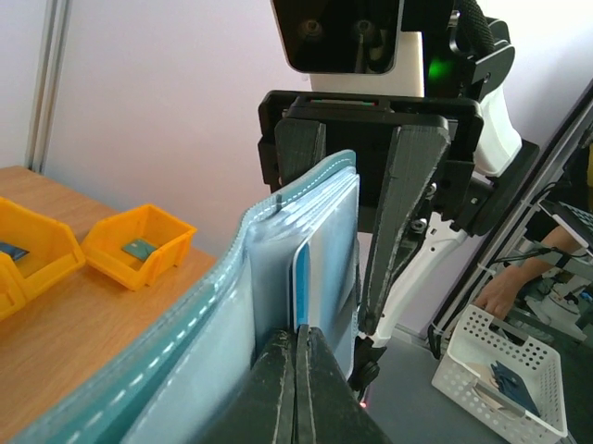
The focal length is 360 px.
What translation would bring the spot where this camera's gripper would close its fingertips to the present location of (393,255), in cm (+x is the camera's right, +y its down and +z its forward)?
(3.4, -2.1, 3.1)

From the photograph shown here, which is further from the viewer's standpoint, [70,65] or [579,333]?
[579,333]

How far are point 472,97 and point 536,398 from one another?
752 mm

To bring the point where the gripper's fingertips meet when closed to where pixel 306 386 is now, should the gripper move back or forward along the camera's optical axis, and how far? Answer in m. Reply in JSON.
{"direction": "back", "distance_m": 0.033}

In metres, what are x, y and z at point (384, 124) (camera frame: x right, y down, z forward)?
(0.038, -0.039, 0.150)

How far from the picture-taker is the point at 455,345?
2.655ft

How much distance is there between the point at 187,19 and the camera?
0.702m

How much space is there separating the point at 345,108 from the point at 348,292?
0.080m

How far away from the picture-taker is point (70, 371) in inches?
17.52

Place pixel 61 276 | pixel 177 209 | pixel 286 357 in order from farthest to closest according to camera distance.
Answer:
pixel 177 209, pixel 61 276, pixel 286 357

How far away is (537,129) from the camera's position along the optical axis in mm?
648

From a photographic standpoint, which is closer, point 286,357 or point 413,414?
point 286,357

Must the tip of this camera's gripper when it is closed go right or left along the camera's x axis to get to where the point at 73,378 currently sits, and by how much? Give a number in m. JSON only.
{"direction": "left", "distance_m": 0.269}

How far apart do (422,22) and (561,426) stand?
2.464 ft

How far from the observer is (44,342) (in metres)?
0.464

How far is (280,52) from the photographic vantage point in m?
0.696

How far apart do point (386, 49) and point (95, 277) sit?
61.5 centimetres

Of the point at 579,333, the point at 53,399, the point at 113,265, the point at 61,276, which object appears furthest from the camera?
the point at 579,333

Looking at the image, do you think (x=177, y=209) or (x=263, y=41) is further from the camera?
(x=177, y=209)

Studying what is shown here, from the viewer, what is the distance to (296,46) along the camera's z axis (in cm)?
14.6

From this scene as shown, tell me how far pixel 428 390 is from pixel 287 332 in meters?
0.719

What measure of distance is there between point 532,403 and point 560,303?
67.9 cm

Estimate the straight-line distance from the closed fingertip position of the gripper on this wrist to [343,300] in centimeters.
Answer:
4.2

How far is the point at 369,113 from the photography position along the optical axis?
0.510 feet

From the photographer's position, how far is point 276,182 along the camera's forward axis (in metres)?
0.194

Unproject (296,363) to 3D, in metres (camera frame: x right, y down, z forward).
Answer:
(0.001, 0.028, 0.071)

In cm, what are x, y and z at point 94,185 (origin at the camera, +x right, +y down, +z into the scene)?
(-46.8, -7.9, 84.5)
